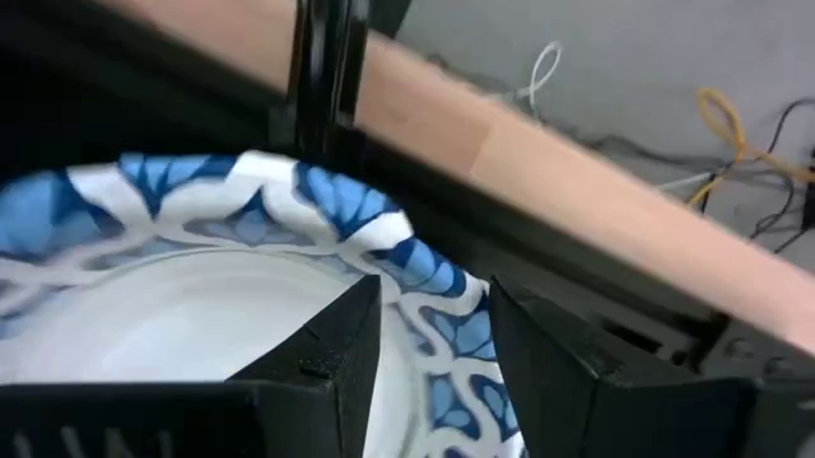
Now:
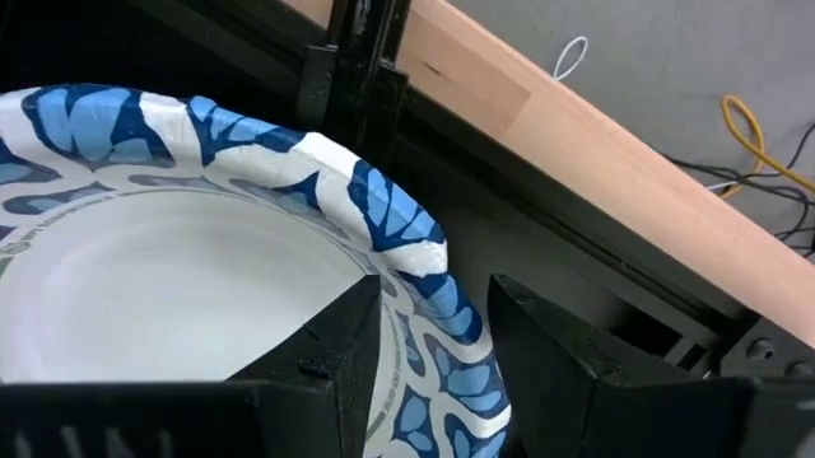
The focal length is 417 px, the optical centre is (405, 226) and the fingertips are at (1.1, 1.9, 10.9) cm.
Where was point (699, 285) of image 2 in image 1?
[672, 293]
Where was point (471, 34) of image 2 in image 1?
[425, 83]
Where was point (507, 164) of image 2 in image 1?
[474, 199]
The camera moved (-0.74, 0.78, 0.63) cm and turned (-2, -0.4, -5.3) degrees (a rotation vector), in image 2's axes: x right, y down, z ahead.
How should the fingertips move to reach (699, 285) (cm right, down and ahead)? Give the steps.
In image 1: (672, 293)
Lens distortion: small
With the camera's turn undone = (672, 293) rotated by (2, 0.4, 5.3) degrees = (668, 303)
Parallax in x = 668 − 699 = -31 px
Pixels from centre = 668 − 405 = 263 px
Depth = (focal length × move right − pixels from centre × move ahead) / parallax = (417 × (-0.74) − 263 × 0.63) / (-31) = (-308.58 − 165.69) / (-31) = -474.27 / (-31) = 15.3 cm
Right of the camera ≈ 11.0 cm
Down from the camera ≈ 2.2 cm
Offset = (right, down, depth) − fingertips = (11.0, 2.2, 15.3) − (1.1, 1.9, 10.9) = (9.9, 0.3, 4.4) cm
Between the fingers? no
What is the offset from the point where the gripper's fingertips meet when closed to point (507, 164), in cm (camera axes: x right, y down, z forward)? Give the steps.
In image 1: (474, 199)
Lens distortion: small
With the camera's turn undone = (474, 199) rotated by (2, 0.4, 5.3) degrees = (480, 191)
Parallax in x = 480 − 507 = -27 px
Pixels from centre = 480 − 405 = 75 px
Depth = (focal length × move right − pixels from centre × move ahead) / parallax = (417 × (-0.74) − 75 × 0.63) / (-27) = (-308.58 − 47.25) / (-27) = -355.83 / (-27) = 13.2 cm
Right of the camera = (x − centre x) × depth / focal length = (507 − 405) × 13.2 / 417 = 3.2 cm
Down from the camera = (y − centre y) × depth / focal length = (164 − 226) × 13.2 / 417 = -2.0 cm
Offset = (right, down, depth) − fingertips = (3.2, -2.0, 13.2) − (1.1, 1.9, 10.9) = (2.1, -3.9, 2.3) cm
Between the fingers? no
